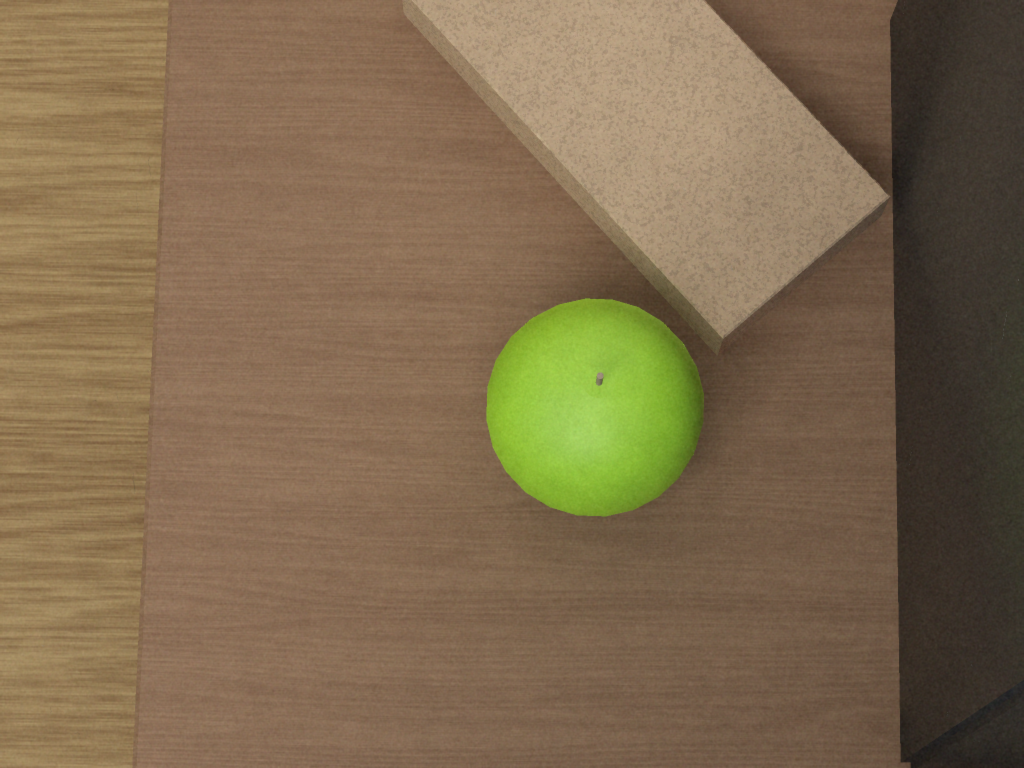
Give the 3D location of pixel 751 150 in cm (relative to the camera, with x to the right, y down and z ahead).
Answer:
(9.6, -9.3, 102.8)

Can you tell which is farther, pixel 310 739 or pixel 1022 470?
pixel 310 739

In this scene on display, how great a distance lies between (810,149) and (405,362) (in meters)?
0.183

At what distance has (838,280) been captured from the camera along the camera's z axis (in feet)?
3.423

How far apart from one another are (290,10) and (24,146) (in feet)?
2.189

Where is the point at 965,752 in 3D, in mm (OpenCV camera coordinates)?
(163, 133, 926)

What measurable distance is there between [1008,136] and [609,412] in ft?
0.671

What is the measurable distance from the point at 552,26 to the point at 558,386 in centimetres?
16.9

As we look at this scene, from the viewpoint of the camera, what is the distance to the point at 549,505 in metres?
0.983

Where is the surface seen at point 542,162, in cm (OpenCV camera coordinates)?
(1.2, -9.0, 105.0)

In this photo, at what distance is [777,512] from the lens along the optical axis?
1.019m

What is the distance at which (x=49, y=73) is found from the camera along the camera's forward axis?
5.608 ft

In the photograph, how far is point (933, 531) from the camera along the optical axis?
3.061 feet

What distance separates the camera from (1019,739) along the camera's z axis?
88.4 centimetres

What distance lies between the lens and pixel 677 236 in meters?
1.019

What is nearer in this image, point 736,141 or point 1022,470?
point 1022,470

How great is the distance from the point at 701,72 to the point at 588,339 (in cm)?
14.2

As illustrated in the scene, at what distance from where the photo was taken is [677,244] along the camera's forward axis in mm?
1018

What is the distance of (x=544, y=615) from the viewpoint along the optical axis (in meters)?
1.008

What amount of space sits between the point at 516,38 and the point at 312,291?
5.17 inches
